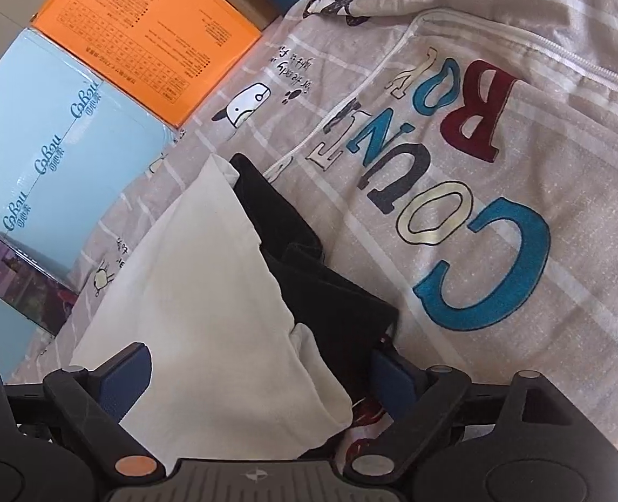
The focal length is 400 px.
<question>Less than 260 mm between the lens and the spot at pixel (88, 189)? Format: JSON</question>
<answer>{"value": false}</answer>
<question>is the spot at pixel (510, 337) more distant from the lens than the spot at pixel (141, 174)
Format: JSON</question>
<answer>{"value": false}</answer>
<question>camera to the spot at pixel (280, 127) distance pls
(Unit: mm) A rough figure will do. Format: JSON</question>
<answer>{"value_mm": 308}</answer>
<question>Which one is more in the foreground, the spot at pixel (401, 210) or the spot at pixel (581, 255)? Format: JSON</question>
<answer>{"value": "spot at pixel (581, 255)"}</answer>
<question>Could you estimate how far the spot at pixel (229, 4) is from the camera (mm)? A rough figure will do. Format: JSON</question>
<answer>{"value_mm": 490}</answer>
